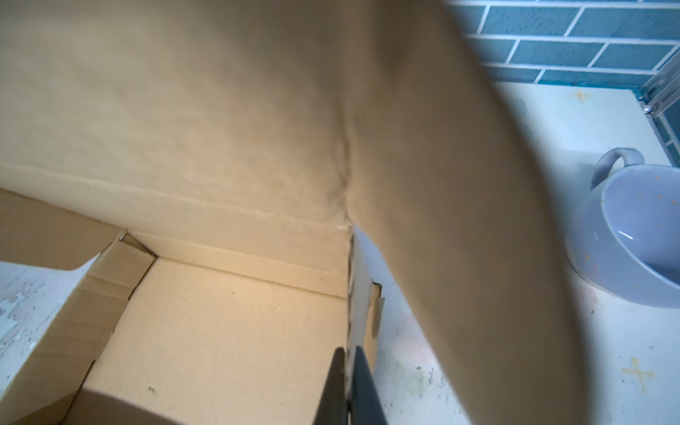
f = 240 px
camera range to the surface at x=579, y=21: 35.3 centimetres
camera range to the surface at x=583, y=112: 36.9 centimetres
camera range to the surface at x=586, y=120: 36.1 centimetres
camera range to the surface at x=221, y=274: 27.8 centimetres
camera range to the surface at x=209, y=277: 27.7 centimetres
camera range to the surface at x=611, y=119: 36.0 centimetres
